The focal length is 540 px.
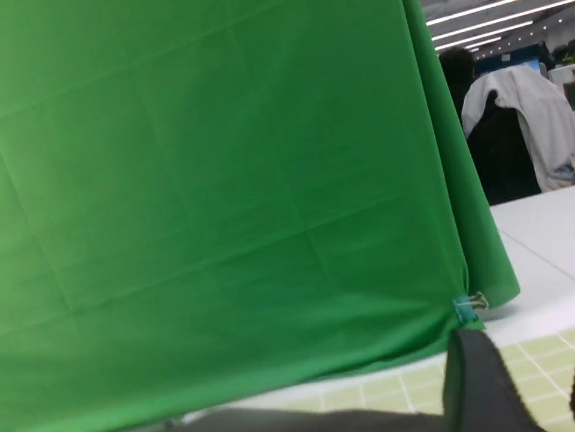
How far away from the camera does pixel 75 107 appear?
0.72 metres

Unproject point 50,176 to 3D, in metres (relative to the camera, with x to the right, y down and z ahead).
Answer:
(-0.304, -0.050, 0.735)

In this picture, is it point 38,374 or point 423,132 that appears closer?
point 423,132

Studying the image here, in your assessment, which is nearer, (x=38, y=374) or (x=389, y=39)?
(x=389, y=39)

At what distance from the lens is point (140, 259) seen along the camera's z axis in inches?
29.06

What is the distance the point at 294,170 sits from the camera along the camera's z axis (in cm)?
69.8

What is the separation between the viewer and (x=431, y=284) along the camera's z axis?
2.251ft

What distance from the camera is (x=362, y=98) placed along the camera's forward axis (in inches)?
26.37

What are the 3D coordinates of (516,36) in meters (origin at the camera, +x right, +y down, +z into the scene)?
(1.854, -1.460, 4.320)

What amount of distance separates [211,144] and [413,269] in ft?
1.00

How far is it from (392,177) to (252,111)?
0.20 meters

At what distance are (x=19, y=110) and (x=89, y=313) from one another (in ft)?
0.90

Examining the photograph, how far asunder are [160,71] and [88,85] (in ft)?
0.31

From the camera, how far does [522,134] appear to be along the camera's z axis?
1830mm

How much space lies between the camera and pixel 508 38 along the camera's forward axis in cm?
432.9

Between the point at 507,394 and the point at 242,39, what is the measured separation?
64.6cm

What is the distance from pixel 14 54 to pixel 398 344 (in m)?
0.60

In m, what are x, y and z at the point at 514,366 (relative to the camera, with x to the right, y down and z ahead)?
(0.251, 0.167, 0.581)

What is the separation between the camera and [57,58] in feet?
2.33

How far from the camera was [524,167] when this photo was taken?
1.83 meters
